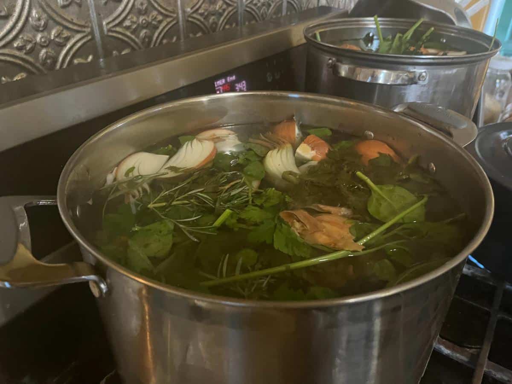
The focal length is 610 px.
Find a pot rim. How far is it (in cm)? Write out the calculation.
Position in the image: (274, 303)
Opposite edges: (56, 199), (490, 220)
Apparent span = √((490 − 56)² + (220 − 199)²) = 435 px
Actual span ≈ 29.4 cm
Distance from the camera = focal length × actual span / apparent span = 610 × 29.4 / 435 = 41.2 cm
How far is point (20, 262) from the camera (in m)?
0.42
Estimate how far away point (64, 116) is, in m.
0.54
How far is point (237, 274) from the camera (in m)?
0.47
